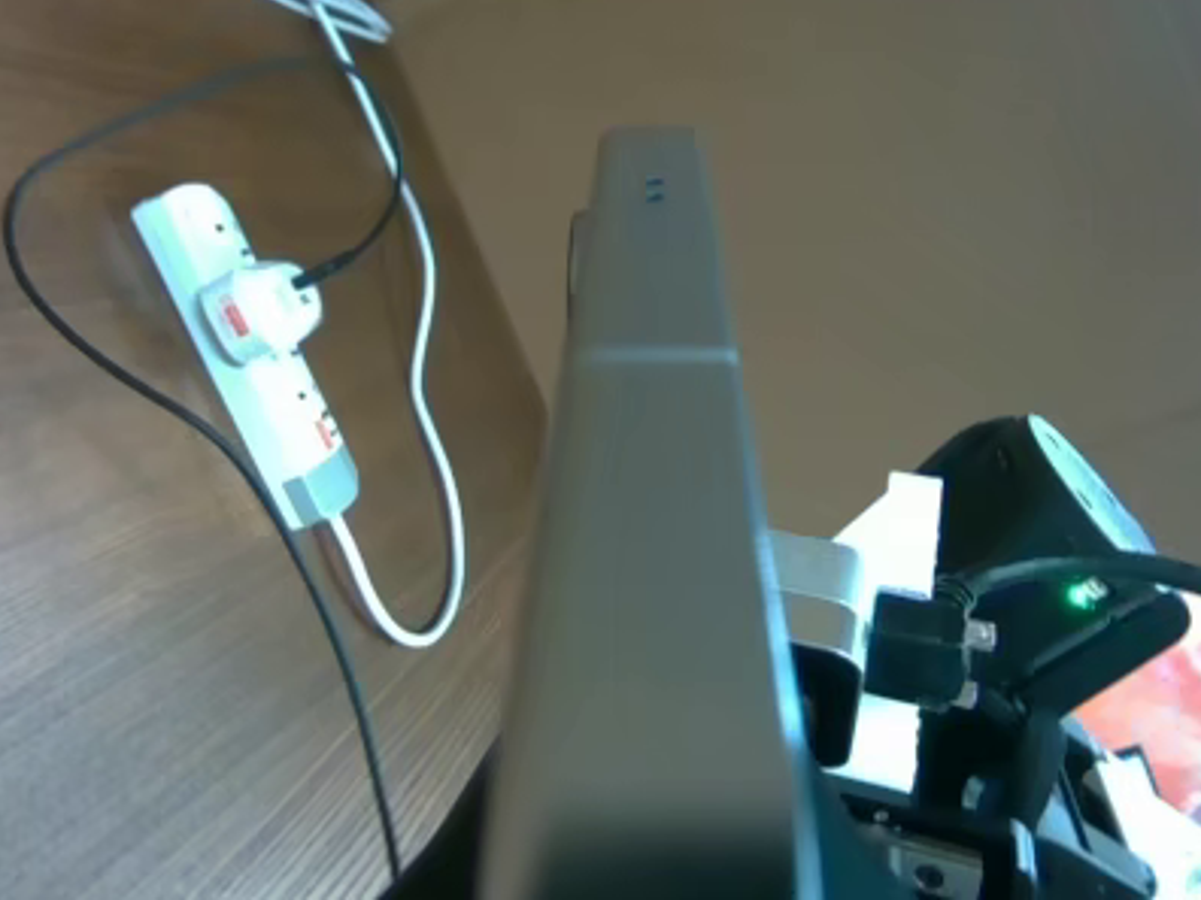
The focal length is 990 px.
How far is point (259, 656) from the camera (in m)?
0.501
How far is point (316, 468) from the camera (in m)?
0.562
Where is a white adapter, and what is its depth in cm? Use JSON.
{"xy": [244, 310], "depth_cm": 51.3}
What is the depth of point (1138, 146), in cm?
79.7
